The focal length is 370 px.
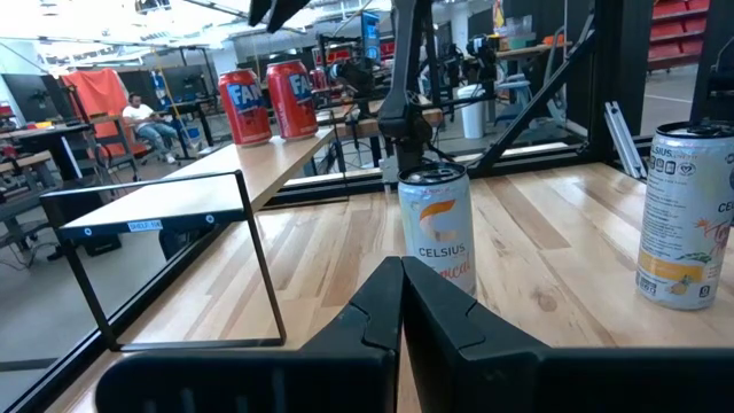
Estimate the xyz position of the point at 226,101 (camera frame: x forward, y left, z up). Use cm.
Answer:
(60.2, 23.3, 17.6)

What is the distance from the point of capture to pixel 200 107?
13.525 ft

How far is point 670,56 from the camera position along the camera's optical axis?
4.224 meters

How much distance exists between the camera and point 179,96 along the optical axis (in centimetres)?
413.7

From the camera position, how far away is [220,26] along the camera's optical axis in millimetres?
3924

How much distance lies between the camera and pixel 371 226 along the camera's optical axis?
61.0 cm

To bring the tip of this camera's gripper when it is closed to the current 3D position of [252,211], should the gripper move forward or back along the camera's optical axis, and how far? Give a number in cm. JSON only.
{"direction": "forward", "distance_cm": 21.9}

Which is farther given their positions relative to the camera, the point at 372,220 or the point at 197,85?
the point at 197,85

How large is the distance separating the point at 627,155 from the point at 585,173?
0.232 feet

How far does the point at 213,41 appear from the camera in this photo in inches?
156.99

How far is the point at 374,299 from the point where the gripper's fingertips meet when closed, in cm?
3.5

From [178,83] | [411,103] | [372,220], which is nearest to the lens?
[372,220]

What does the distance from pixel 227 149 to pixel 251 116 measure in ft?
0.284

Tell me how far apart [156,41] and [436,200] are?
15.509 ft

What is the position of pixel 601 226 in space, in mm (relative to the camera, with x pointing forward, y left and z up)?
(487, -307, -22)

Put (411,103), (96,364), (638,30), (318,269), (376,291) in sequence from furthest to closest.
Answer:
(638,30)
(411,103)
(318,269)
(96,364)
(376,291)

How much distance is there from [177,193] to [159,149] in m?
4.165

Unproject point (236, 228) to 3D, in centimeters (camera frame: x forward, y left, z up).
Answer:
(69.2, 24.7, -3.6)

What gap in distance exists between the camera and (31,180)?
128.57 inches

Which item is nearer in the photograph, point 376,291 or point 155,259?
point 376,291

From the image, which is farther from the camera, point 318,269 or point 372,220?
point 372,220

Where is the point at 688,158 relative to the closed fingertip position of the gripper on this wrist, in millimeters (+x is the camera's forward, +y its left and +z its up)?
(168, -231, 58)

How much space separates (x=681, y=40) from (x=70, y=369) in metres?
5.750

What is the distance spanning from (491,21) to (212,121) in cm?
327.8

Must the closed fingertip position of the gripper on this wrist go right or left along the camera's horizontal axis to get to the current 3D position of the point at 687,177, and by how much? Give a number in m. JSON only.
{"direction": "right", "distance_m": 0.234}

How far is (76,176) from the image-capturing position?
11.914 feet

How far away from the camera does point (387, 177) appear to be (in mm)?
770
